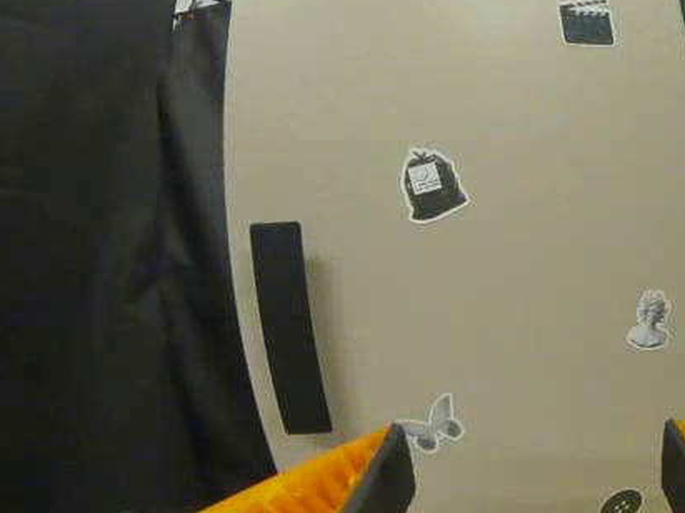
**Question:** Please tell me the depth of the surface at 107,390 as seen from the camera.
**Answer:** 39.6in

**Question:** Depth to the surface at 219,210, please.
**Answer:** 45.8in

**Question:** Looking at this photo, what's the depth of the surface at 107,160?
**Answer:** 43.9in

**Question:** At what distance from the camera does the surface at 174,363 appear?
**Answer:** 44.0in

**Question:** What's the range from the camera to the surface at 179,298?
**Answer:** 45.0in

**Question:** the depth at the surface at 212,457?
**Answer:** 43.5in

**Question:** From the surface at 109,192, how far is the surface at 219,210?
**Answer:** 10.1in

**Question:** does the surface at 109,192 exceed 70in in distance from the camera
Reply YES or NO.
**Answer:** NO

